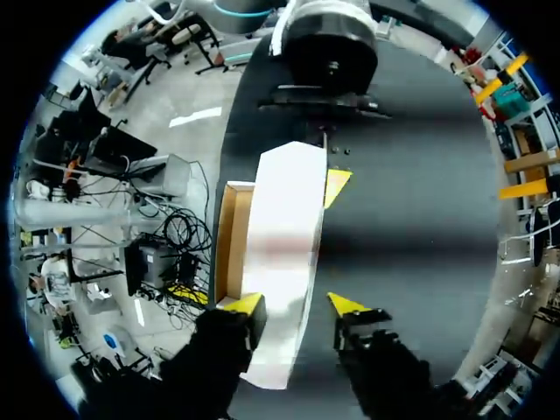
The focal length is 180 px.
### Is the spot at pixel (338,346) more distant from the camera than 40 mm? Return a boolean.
True

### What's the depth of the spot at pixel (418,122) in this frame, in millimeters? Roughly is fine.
277

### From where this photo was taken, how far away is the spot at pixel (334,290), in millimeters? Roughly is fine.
285

